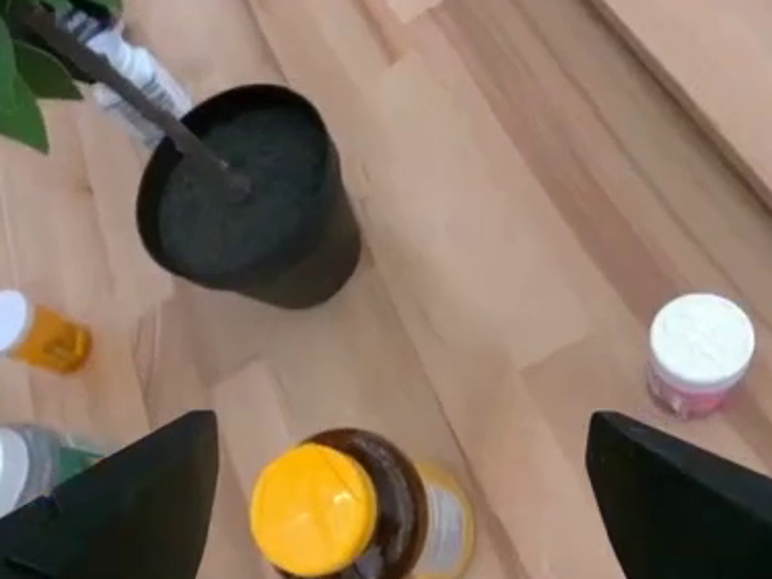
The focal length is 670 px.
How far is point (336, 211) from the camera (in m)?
0.373
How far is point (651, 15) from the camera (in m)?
0.361
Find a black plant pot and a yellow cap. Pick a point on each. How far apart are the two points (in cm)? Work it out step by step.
Black plant pot: pixel (266, 244), depth ~ 35.6 cm
Yellow cap: pixel (313, 495), depth ~ 24.6 cm
Gap across the image ~ 10.9 cm
Depth gap = 35.6 - 24.6 = 11.0 cm
Total distance = sqrt(gap across the image**2 + depth gap**2) = sqrt(10.9**2 + 11.0**2) = 15.5 cm
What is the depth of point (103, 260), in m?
0.520
